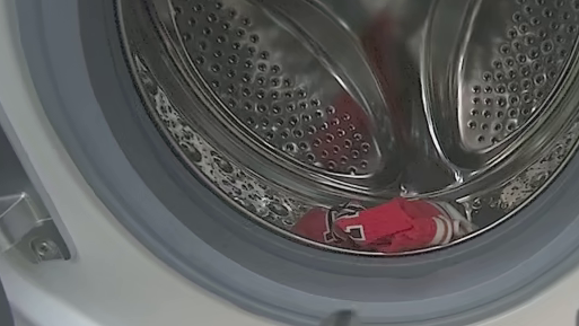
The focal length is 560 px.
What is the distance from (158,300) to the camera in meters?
0.34

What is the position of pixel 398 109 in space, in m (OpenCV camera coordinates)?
(0.067, -0.032, 0.352)

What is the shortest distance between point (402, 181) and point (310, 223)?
66mm

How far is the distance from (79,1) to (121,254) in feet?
0.42

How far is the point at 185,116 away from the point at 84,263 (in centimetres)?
9.5

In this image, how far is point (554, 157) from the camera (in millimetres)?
306

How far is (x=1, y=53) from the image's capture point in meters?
0.28

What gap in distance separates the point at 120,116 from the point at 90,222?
58mm

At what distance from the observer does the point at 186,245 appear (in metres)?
0.32

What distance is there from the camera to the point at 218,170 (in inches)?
13.76

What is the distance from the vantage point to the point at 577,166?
0.29m

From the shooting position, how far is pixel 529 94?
311mm

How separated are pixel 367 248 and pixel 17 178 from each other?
0.19m

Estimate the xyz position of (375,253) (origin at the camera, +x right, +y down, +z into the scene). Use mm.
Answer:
(54, 62, 365)

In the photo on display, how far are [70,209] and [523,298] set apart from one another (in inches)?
9.74

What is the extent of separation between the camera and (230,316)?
1.107 feet

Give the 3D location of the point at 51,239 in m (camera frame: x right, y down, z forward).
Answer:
(-0.117, 0.041, 0.319)

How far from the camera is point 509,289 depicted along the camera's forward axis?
0.984 feet
